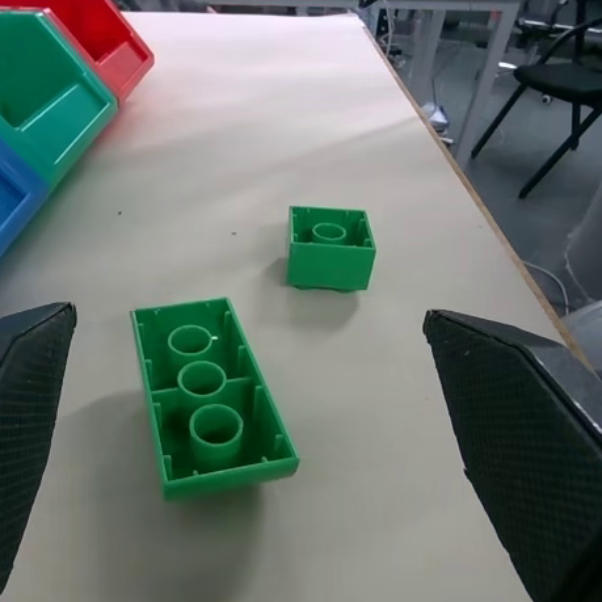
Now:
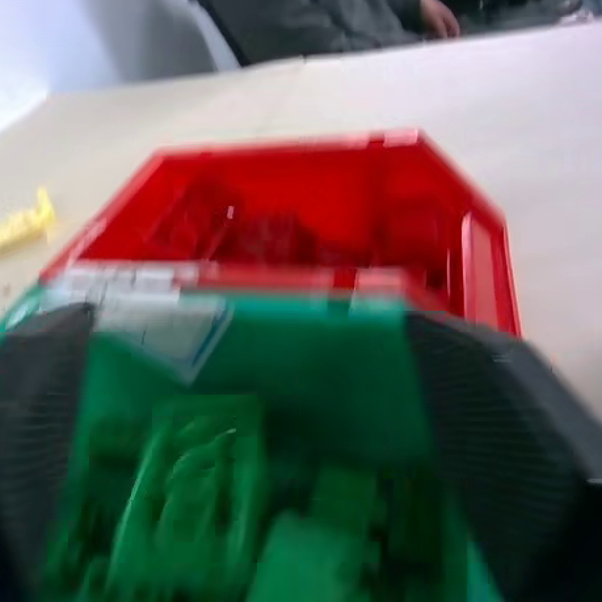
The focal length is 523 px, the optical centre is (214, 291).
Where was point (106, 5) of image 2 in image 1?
out of view
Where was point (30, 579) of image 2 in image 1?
on the gripper
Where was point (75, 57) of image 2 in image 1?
out of view
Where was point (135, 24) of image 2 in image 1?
out of view
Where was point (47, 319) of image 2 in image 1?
on the gripper
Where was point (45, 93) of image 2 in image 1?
out of view
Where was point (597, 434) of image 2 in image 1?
on the gripper
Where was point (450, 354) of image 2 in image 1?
on the gripper
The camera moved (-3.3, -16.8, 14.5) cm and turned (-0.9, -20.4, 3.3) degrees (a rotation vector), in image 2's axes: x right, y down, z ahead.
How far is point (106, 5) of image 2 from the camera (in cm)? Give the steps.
Match in image 1: out of view, so can't triangulate
Depth by eye ≈ 85.4 cm
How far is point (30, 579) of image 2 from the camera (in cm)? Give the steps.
Match in image 1: it moves with the camera, so can't triangulate
Depth by eye ≈ 6.6 cm
